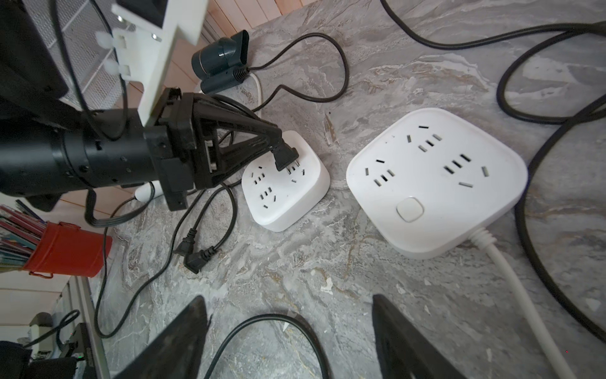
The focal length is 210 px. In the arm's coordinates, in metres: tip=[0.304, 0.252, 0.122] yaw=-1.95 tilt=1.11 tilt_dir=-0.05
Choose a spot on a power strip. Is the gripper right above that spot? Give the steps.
Power strip: pixel (285, 196)
Spot straight below the gripper: (363, 316)
Error right in the image ≈ -0.058 m
Error up in the image ≈ 0.105 m
Image right, in the arm's axes = (cos(yaw), sin(yaw)) = (cos(-1.95), sin(-1.95)) = (-0.370, -0.929)
Image up, in the arm's axes = (-sin(yaw), cos(yaw)) = (0.929, -0.370)
Move = error right · image right + error up · image up = -0.058 · (-0.370, -0.929) + 0.105 · (0.929, -0.370) = (0.119, 0.015) m
New position = tip + move = (0.304, 0.252) + (0.119, 0.015) = (0.423, 0.267) m
Distance to move = √(0.119² + 0.015²) = 0.120 m
Lined up (within 0.02 m)? 0.120 ≥ 0.02, so no
